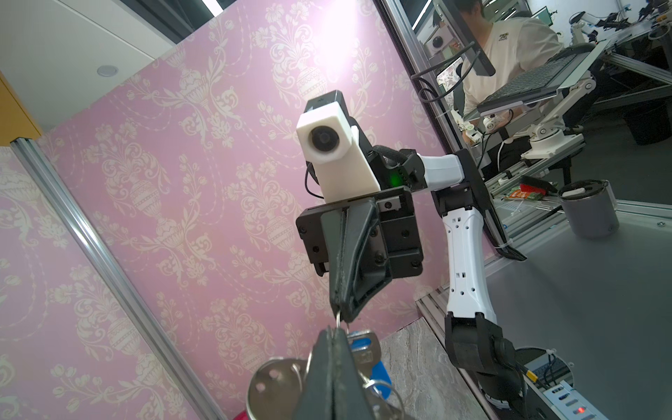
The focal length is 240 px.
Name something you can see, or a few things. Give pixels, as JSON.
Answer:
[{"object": "blue tag", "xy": [380, 374]}]

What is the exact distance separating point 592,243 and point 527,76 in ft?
1.31

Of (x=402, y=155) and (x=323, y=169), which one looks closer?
(x=323, y=169)

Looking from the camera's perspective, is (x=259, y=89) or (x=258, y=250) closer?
(x=259, y=89)

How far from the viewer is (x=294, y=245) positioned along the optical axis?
27.36 inches

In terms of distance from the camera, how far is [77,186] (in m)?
0.66

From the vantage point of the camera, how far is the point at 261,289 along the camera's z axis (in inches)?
28.01

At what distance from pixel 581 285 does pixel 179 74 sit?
1.05 m

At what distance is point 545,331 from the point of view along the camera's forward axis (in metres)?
0.45

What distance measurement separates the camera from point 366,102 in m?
0.64

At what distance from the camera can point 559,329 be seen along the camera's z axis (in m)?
0.44

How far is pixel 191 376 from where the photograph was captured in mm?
732

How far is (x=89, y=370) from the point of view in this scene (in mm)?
546

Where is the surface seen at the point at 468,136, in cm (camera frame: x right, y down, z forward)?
(36.5, -17.6, 63.7)

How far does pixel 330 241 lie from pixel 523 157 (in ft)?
4.27

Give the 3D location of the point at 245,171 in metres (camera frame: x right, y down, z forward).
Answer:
(-0.248, -0.091, 0.665)

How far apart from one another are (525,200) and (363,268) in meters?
0.94

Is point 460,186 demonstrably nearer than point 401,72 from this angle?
Yes
